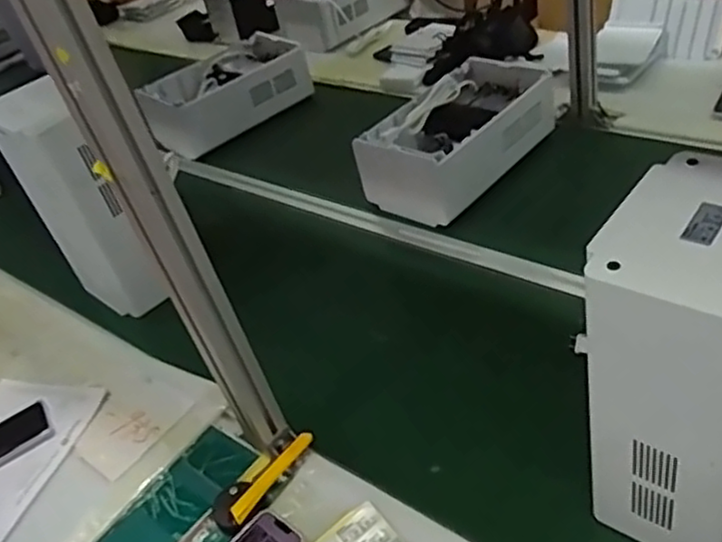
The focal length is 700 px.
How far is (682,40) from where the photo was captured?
1.447m

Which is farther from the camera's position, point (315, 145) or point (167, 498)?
point (315, 145)

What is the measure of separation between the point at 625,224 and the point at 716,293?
10.2cm

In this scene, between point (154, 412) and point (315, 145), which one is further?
point (315, 145)

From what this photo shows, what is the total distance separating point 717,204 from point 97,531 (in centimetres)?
78.3

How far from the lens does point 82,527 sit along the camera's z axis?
0.877m

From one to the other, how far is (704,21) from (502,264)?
0.769 meters

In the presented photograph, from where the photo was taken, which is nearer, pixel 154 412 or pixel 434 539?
pixel 434 539

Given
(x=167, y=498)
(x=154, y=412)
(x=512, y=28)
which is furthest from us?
(x=512, y=28)

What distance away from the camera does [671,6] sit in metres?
1.458

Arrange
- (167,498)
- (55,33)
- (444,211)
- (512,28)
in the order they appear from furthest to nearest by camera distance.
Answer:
1. (512,28)
2. (444,211)
3. (167,498)
4. (55,33)

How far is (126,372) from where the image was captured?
3.490ft

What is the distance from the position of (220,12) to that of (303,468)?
1.593 meters

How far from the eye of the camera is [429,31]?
1704 millimetres

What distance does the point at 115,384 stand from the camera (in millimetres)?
1052

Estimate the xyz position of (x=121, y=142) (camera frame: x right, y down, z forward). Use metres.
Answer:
(-0.206, -0.111, 0.622)

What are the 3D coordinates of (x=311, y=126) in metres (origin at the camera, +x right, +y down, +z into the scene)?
(-0.118, -0.351, 1.719)

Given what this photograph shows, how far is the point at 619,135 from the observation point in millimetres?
1298

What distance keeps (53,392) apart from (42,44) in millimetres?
656

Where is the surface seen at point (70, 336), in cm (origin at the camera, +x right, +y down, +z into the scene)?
(-47.0, 10.7, 117.1)

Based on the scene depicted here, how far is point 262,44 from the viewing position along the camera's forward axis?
1.731 m

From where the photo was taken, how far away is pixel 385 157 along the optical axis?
122.4 cm

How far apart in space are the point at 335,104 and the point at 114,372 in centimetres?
91.3
